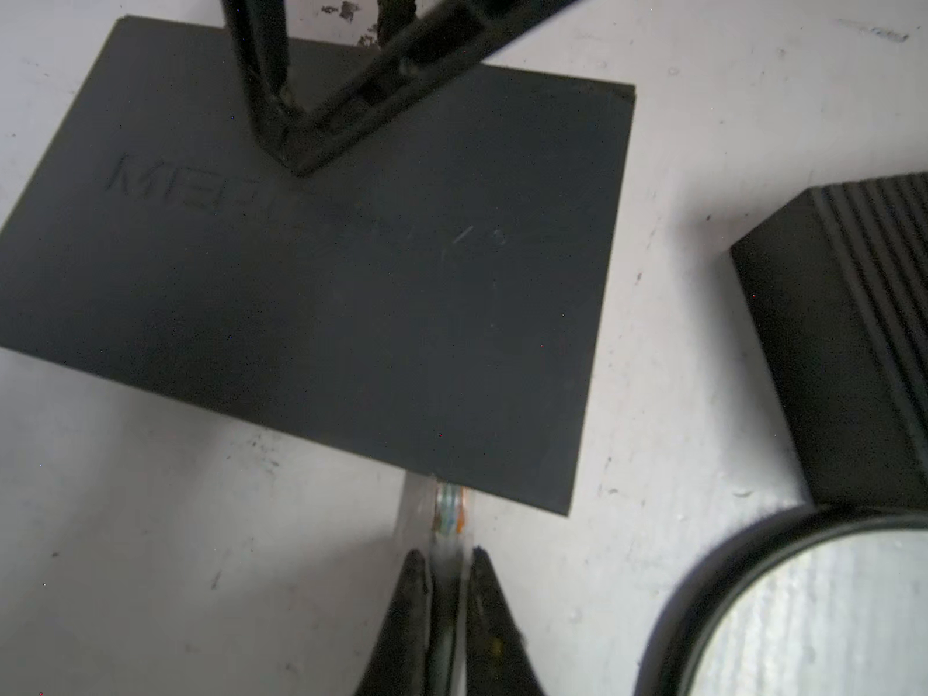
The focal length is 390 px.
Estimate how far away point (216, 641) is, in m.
0.100
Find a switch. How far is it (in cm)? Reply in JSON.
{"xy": [311, 291], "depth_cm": 10.8}
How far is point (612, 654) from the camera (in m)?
0.092
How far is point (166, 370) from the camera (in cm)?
10.6
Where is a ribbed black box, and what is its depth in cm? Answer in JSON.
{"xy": [886, 339], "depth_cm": 8.0}
